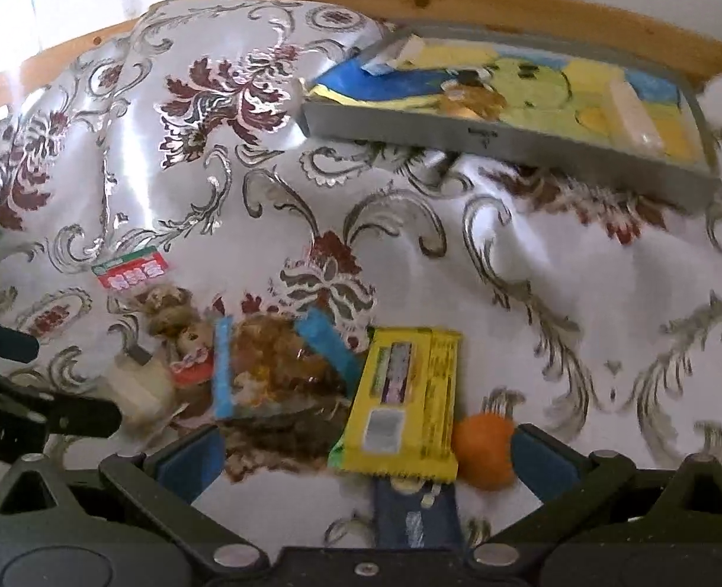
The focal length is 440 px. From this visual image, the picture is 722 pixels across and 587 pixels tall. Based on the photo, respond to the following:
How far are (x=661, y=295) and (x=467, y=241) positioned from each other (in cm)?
12.5

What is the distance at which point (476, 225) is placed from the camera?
249 mm

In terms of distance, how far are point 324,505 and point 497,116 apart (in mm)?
346

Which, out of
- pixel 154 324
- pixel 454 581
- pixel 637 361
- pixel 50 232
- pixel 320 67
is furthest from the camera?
pixel 320 67

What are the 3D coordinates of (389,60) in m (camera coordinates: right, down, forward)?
(0.032, -0.273, 0.468)

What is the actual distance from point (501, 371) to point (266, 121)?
1.013 ft

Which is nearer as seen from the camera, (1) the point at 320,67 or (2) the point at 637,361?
(2) the point at 637,361

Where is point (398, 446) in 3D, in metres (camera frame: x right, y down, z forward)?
(0.017, 0.068, 0.190)

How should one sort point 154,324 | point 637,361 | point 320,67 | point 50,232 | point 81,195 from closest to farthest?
1. point 637,361
2. point 154,324
3. point 50,232
4. point 81,195
5. point 320,67

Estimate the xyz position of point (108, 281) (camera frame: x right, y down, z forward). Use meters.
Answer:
(-0.184, -0.012, 0.287)

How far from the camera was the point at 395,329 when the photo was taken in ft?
0.886

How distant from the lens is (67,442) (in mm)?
213

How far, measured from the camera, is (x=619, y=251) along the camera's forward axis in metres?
0.228

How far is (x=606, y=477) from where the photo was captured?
70 millimetres

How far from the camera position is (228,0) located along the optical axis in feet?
1.506

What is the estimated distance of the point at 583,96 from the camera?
388 millimetres

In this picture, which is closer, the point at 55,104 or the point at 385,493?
the point at 385,493

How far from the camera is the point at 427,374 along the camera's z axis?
0.756 feet

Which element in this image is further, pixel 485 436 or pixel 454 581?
pixel 485 436

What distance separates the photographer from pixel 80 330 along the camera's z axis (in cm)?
27.3

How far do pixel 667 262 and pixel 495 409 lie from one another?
0.138 metres

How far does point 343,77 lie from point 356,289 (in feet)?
0.809

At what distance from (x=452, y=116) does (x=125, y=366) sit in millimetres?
283
